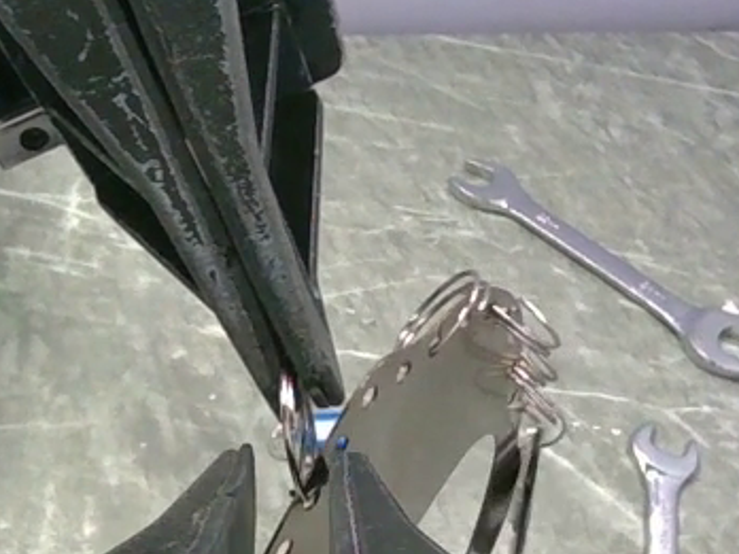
Query: Is the gap between the camera and point <453, 518> smaller than 20 cm?
Result: No.
Query: Now determine: point <139, 538> or point <735, 506>, which is farther from the camera?
Result: Point <735, 506>.
Query: Guess how far point <183, 160> is from the lens.
Result: 14.3 cm.
Query: How much distance separates the camera from point <109, 504>?
Result: 41.1 cm.
Query: What distance separates point <130, 463> from the camera?
Result: 42.9 cm.
Query: Looking at this photo, what's the depth of point <249, 436>?
Result: 44.9 cm.
Query: Could you tell me how far apart point <130, 463> and point <183, 160> really are?
Result: 31.7 cm.
